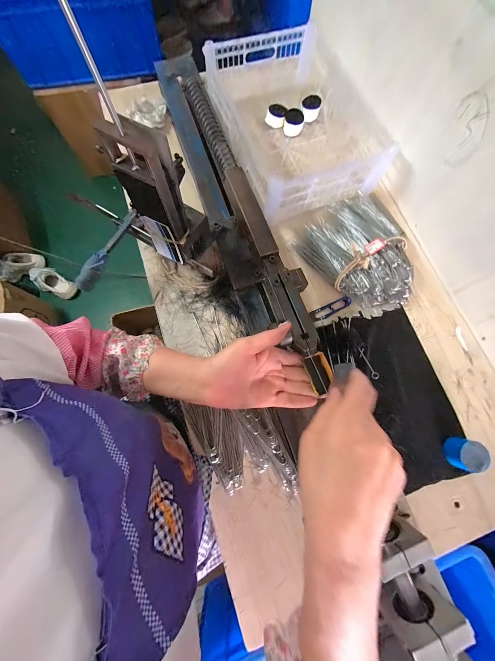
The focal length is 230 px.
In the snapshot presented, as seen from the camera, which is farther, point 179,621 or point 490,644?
point 490,644

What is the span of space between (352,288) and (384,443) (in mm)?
354

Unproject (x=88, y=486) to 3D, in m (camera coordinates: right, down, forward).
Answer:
(-0.115, 0.113, 0.169)

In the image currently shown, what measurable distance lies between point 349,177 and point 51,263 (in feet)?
4.63

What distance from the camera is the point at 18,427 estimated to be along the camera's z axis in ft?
0.54

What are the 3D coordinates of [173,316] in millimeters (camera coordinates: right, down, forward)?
(-150, -29, 472)

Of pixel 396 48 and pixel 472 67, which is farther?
pixel 396 48

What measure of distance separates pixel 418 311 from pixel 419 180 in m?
0.27

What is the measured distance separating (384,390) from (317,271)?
26.8 centimetres

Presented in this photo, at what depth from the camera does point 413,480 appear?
0.40 meters

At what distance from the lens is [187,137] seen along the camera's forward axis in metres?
0.55

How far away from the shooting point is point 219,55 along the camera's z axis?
1.670ft

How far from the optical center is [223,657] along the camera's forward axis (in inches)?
16.28

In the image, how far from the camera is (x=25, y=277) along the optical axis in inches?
45.88

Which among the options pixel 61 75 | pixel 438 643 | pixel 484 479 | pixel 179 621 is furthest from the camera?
pixel 61 75

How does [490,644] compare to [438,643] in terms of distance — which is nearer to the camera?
[438,643]

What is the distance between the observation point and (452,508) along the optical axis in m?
0.40

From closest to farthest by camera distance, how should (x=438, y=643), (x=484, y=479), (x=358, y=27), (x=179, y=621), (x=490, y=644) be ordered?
(x=179, y=621) → (x=438, y=643) → (x=484, y=479) → (x=358, y=27) → (x=490, y=644)

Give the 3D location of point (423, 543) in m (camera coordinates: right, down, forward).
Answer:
(0.175, 0.211, 0.232)

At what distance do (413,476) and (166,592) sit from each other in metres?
0.41

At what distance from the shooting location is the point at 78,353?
11.27 inches

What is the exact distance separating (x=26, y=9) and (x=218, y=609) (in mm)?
1918

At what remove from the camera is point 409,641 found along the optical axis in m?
0.22
